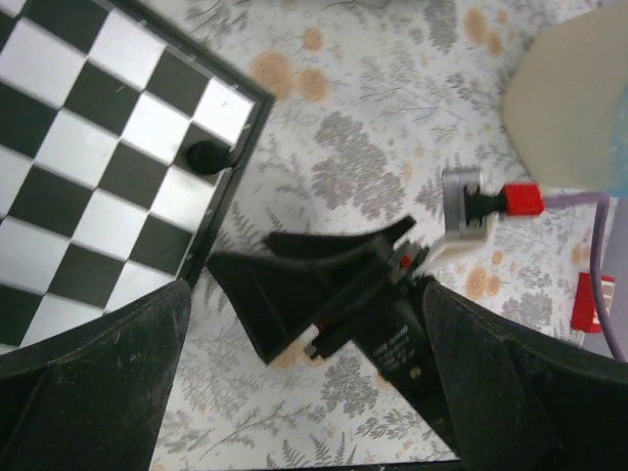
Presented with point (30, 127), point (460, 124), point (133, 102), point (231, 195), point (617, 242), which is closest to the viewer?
point (30, 127)

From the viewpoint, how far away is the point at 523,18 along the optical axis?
1.719 ft

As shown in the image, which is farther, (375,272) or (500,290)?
(500,290)

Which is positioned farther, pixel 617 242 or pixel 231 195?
pixel 617 242

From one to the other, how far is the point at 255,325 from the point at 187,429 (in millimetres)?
146

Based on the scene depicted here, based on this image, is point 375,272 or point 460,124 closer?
point 375,272

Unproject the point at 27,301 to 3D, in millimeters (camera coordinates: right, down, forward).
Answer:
(-173, 40, 237)

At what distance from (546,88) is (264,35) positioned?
0.353 metres

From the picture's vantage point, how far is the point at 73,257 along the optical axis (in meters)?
0.249

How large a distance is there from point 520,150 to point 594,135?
0.100m

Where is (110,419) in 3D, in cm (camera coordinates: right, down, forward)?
(-4.7, 4.2, 9.0)

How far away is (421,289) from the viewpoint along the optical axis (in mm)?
241

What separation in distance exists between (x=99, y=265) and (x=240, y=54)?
7.53 inches

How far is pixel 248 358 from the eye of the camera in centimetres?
34.7

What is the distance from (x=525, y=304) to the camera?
0.599m

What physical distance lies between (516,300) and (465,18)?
38.3 cm

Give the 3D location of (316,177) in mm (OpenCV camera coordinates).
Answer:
(2, -53, 369)

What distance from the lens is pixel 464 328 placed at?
0.110 m

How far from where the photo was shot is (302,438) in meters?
0.388

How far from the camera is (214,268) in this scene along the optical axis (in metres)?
0.256

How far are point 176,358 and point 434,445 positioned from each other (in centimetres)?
48.2

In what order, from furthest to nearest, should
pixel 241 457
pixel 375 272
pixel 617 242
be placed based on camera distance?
pixel 617 242, pixel 241 457, pixel 375 272

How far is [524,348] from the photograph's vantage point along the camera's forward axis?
8.3 cm
